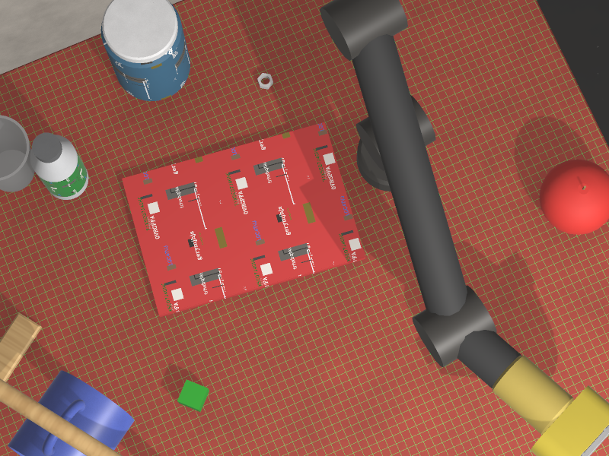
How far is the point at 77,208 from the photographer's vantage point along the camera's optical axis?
178.5 centimetres

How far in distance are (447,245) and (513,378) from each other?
0.148 m

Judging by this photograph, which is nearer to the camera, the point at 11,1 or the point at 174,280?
the point at 174,280

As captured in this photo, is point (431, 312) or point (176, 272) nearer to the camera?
point (431, 312)

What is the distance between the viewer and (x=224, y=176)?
1.781 meters

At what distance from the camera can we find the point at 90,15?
2205 mm

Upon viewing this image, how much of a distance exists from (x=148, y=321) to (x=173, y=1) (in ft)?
2.249

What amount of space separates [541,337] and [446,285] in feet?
0.784

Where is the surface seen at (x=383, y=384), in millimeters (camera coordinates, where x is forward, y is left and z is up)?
(1741, -88, -175)

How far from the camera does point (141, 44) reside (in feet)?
5.476

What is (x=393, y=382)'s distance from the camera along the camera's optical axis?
1741 millimetres

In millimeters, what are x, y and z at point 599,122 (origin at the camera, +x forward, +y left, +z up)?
(2561, -483, 173)

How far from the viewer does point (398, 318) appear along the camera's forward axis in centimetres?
175.7

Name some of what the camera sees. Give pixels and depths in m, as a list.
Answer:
- nut (264,76): 1.811 m
- mug (76,412): 1.497 m

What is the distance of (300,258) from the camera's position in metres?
1.761

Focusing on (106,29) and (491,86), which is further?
(491,86)

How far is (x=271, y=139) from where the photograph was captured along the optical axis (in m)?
1.790

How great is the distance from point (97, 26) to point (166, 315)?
650 millimetres
